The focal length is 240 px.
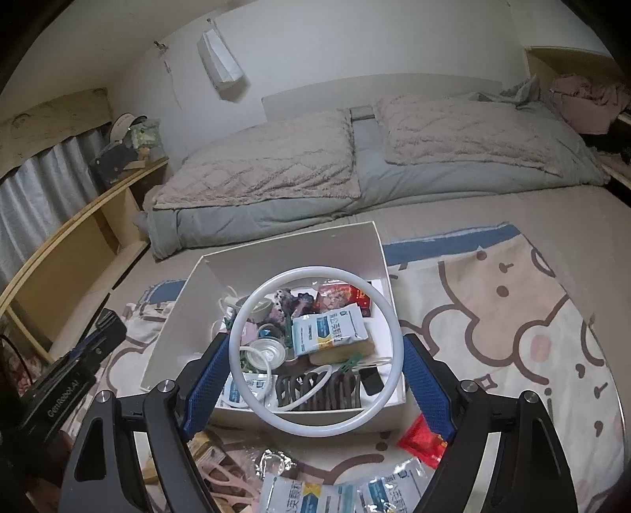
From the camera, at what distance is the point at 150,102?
77.8 cm

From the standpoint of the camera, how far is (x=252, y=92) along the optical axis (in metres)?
0.819

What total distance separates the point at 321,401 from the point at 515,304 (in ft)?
1.085

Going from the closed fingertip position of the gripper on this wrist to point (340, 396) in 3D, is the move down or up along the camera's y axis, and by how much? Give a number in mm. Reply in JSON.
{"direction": "down", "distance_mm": 94}

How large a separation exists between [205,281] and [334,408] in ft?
1.019

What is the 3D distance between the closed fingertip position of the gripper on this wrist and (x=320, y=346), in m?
0.167

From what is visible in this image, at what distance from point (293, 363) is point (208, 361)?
232mm

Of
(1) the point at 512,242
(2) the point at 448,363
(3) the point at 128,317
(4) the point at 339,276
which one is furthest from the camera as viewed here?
(3) the point at 128,317

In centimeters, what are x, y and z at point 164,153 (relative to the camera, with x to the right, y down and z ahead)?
(-78.7, -60.5, 96.4)

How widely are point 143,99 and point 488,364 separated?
5.172 ft

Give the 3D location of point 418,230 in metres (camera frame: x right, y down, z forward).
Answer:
(0.241, -0.097, 0.541)

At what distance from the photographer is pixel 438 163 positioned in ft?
2.003

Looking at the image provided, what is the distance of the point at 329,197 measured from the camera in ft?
2.164

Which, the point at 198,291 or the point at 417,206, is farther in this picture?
the point at 417,206

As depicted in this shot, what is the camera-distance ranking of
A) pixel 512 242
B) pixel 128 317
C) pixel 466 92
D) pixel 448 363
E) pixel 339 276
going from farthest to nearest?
pixel 466 92 > pixel 128 317 > pixel 512 242 > pixel 448 363 > pixel 339 276

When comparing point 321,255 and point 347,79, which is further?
point 347,79

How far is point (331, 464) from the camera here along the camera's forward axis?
0.211 meters

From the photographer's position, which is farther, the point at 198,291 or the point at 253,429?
the point at 198,291

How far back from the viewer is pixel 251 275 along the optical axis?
1.402 feet

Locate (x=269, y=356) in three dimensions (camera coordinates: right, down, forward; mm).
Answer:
(-64, 113, 304)

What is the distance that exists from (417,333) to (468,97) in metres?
1.052

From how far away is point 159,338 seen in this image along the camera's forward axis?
0.922ft

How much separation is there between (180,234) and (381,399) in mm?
793

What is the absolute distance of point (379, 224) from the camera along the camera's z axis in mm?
610

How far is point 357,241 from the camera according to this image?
37.1 centimetres

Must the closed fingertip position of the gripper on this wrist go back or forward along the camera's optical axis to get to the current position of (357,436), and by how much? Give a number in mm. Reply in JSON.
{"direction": "forward", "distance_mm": 104}

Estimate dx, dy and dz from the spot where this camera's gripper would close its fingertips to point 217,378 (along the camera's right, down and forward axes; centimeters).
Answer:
(-4.2, 0.7, -4.2)
